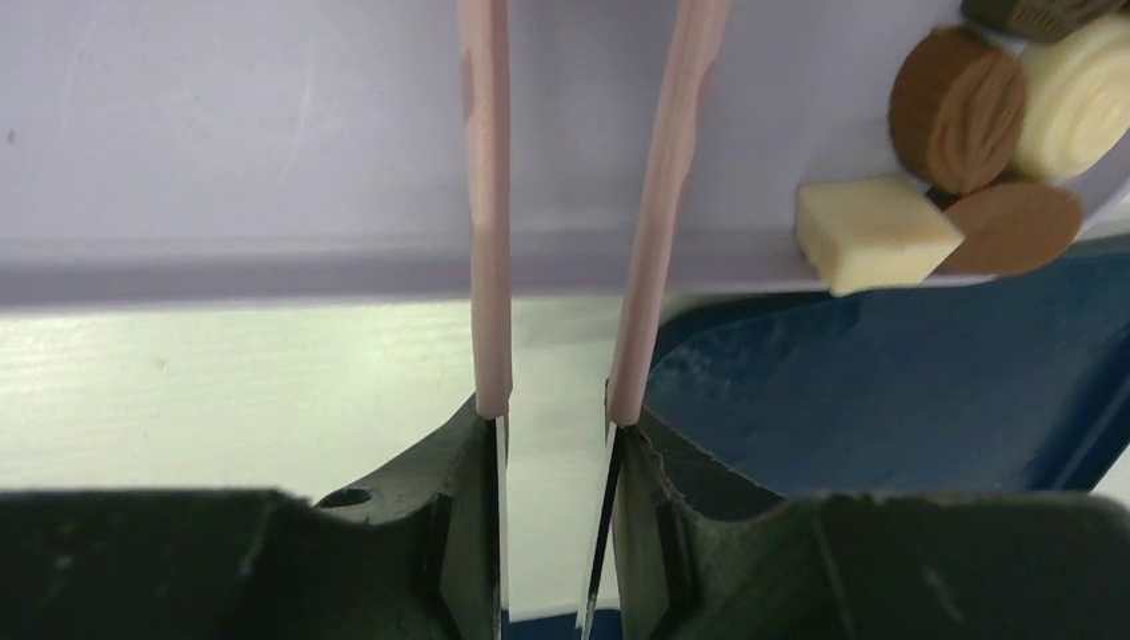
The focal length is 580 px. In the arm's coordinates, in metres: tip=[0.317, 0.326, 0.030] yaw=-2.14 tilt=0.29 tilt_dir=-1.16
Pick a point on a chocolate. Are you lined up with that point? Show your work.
Chocolate: pixel (958, 94)
Spot straight below the gripper: (545, 340)
Error right in the image ≈ 0.085 m
Error up in the image ≈ 0.070 m
Image right, in the arm's axes = (cos(yaw), sin(yaw)) = (cos(-2.14), sin(-2.14)) = (-0.539, -0.842)
Image up, in the arm's axes = (-sin(yaw), cos(yaw)) = (0.842, -0.539)
Move = error right · image right + error up · image up = 0.085 · (-0.539, -0.842) + 0.070 · (0.842, -0.539) = (0.013, -0.109) m
New position = tip + move = (0.317, 0.326) + (0.013, -0.109) = (0.330, 0.217) m
Length of the move = √(0.013² + (-0.109)²) = 0.110 m
Lined up (within 0.02 m)? 0.110 ≥ 0.02, so no
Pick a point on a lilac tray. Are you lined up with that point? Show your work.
Lilac tray: pixel (233, 132)
Spot straight below the gripper: (545, 340)
Error right in the image ≈ -0.063 m
Error up in the image ≈ 0.064 m
Image right, in the arm's axes = (cos(yaw), sin(yaw)) = (cos(-2.14), sin(-2.14)) = (-0.539, -0.842)
Image up, in the arm's axes = (-sin(yaw), cos(yaw)) = (0.842, -0.539)
Move = error right · image right + error up · image up = -0.063 · (-0.539, -0.842) + 0.064 · (0.842, -0.539) = (0.088, 0.019) m
New position = tip + move = (0.317, 0.326) + (0.088, 0.019) = (0.405, 0.345) m
Length of the move = √(0.088² + 0.019²) = 0.090 m
Lined up (within 0.02 m)? 0.090 ≥ 0.02, so no
